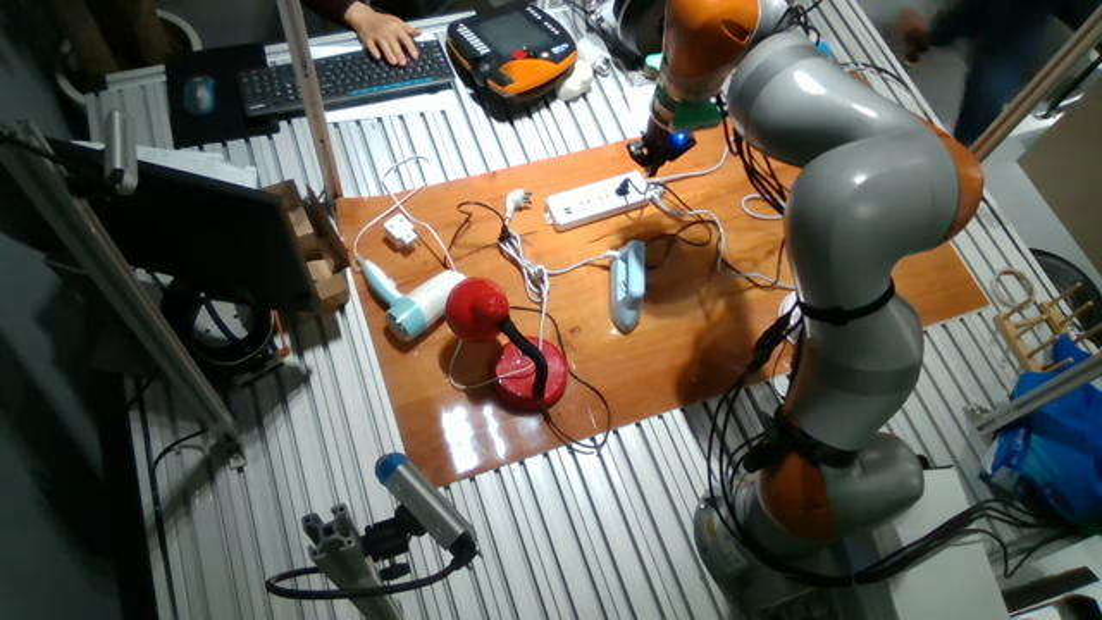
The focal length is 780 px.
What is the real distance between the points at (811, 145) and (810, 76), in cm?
7.8
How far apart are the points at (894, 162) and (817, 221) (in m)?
0.097
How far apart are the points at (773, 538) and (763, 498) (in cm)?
5.4
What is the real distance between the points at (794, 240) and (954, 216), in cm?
16.2
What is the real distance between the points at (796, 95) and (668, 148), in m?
0.455
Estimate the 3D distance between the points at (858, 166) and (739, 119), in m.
0.217
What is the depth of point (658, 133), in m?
1.284
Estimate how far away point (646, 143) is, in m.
1.320
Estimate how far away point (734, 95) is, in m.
0.972
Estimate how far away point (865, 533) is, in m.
0.960
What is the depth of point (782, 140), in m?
0.927
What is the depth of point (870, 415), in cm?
90.2
